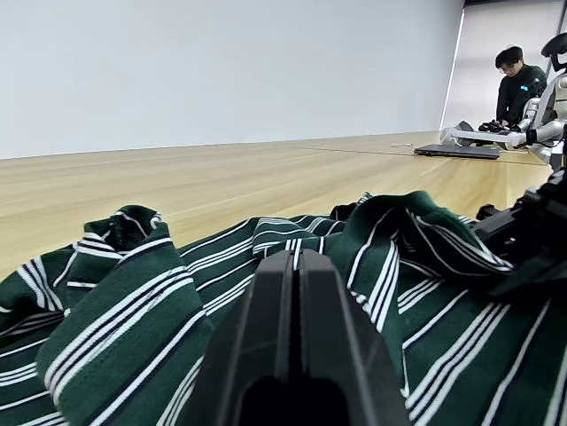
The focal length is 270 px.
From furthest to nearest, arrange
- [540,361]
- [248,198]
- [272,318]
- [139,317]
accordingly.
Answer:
1. [248,198]
2. [540,361]
3. [139,317]
4. [272,318]

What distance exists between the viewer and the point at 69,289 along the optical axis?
10.0 centimetres

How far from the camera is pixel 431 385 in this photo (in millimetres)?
118

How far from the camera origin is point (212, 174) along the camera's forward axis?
0.504 metres

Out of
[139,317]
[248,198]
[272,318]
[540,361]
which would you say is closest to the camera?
[272,318]

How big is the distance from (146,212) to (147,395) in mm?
77

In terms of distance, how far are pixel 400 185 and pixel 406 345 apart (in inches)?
15.74

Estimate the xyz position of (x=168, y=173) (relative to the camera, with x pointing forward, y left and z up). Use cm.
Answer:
(49.6, 22.0, 10.4)

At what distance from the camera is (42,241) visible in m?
0.242

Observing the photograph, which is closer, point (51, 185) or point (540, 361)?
point (540, 361)

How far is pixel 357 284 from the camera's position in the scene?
13.1 cm

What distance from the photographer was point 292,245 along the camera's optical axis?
17.7cm

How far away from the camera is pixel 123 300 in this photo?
0.297ft

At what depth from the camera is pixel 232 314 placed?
67 millimetres

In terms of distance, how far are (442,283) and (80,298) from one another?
19.7cm

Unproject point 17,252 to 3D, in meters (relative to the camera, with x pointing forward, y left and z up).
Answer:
(0.223, 0.228, -0.019)

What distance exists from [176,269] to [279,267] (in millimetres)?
49

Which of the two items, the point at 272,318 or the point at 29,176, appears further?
the point at 29,176

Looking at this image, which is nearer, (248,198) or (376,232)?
(376,232)

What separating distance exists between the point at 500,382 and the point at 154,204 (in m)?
0.365

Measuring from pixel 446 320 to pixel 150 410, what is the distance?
14.9 cm

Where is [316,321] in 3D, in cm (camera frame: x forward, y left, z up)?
(6.1, -0.7, -2.1)

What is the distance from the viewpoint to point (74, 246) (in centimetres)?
14.1
